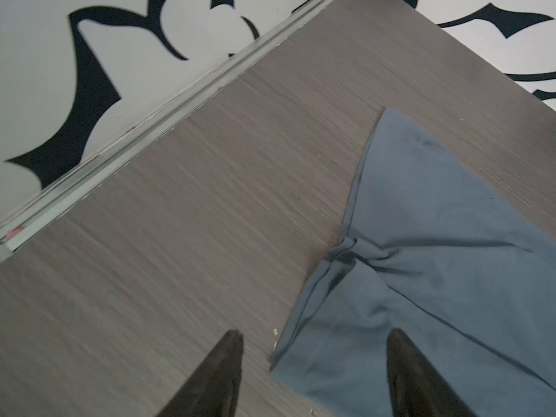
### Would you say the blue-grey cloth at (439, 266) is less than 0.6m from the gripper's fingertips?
Yes

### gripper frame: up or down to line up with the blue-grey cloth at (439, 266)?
Down

